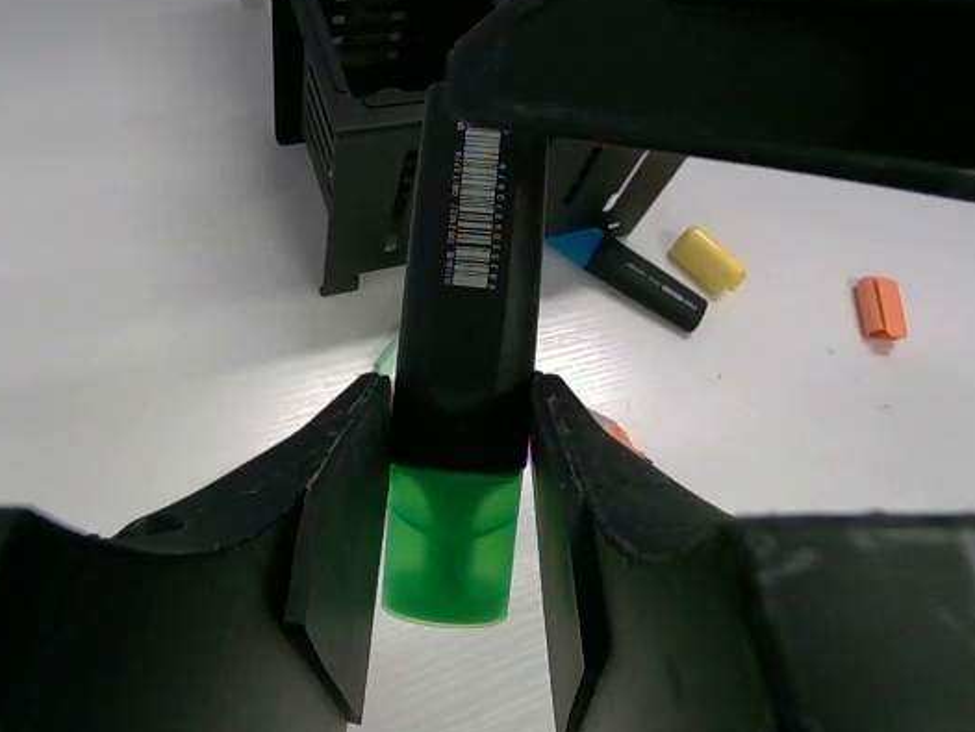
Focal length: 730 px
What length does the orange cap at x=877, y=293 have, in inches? The longest measurement of the orange cap at x=877, y=293 is around 1.6 inches.
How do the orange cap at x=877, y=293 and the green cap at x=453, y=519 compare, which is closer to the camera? Measured from the camera, the closer of the orange cap at x=877, y=293 and the green cap at x=453, y=519 is the green cap.
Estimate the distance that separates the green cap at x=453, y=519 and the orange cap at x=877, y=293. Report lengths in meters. Measured in 3D, the distance from the green cap at x=453, y=519 to the orange cap at x=877, y=293 is 0.399 meters.
